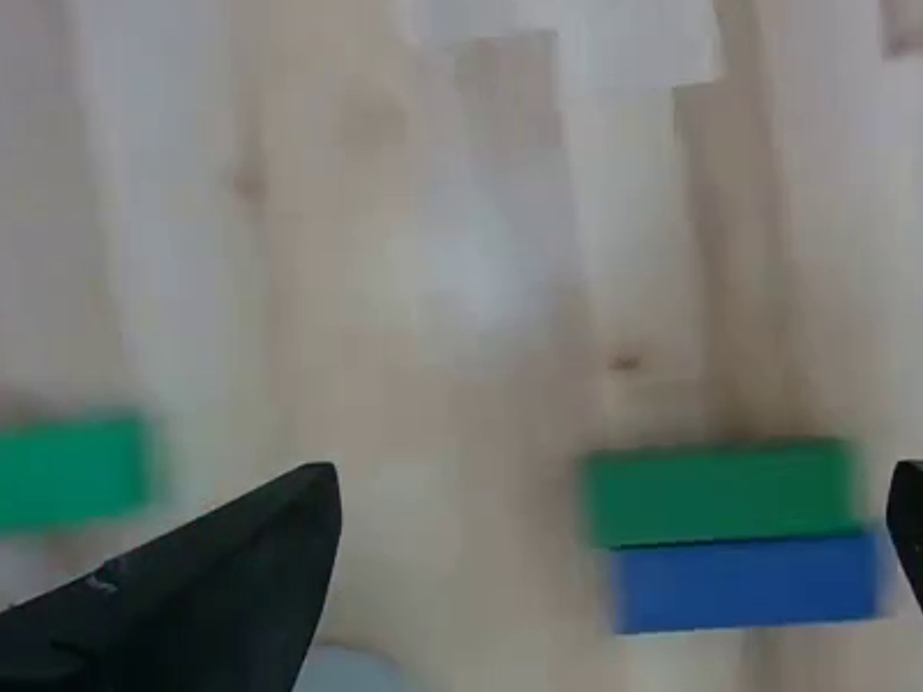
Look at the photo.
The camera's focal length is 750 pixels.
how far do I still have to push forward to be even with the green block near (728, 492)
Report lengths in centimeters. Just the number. 7.8
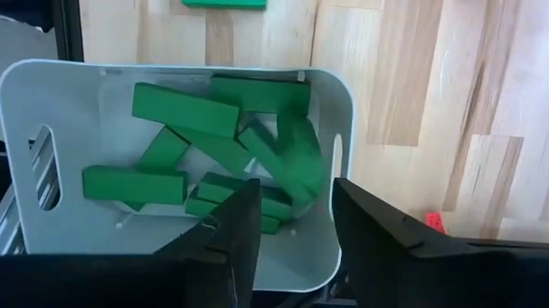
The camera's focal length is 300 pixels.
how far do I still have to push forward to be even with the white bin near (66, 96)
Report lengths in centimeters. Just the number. 10.5
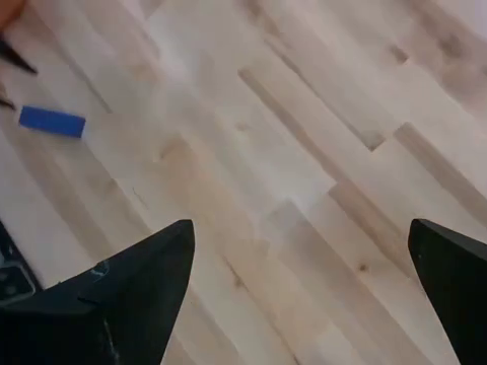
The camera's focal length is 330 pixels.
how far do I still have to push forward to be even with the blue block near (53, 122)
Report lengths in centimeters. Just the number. 27.5
